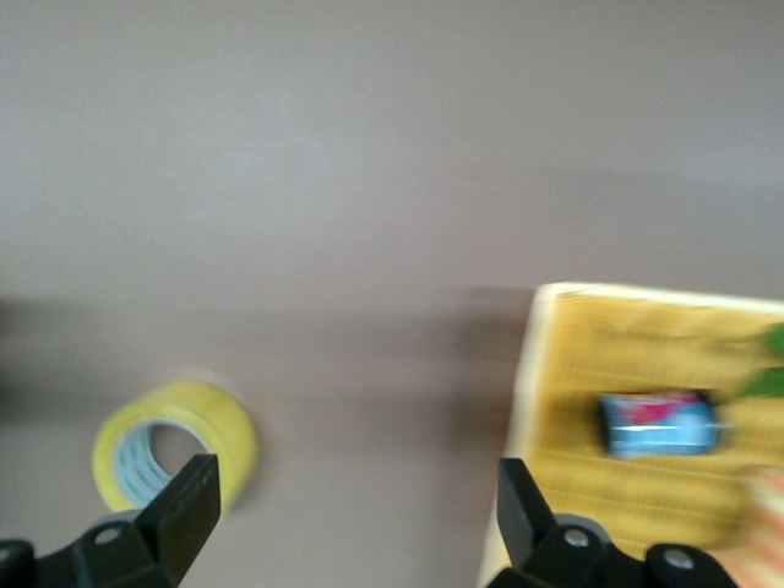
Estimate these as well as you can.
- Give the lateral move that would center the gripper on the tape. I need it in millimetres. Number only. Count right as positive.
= -202
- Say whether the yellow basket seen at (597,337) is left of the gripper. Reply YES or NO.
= NO
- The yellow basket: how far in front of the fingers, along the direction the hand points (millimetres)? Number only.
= 209
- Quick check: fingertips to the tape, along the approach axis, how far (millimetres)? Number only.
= 205
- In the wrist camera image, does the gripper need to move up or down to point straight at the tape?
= down
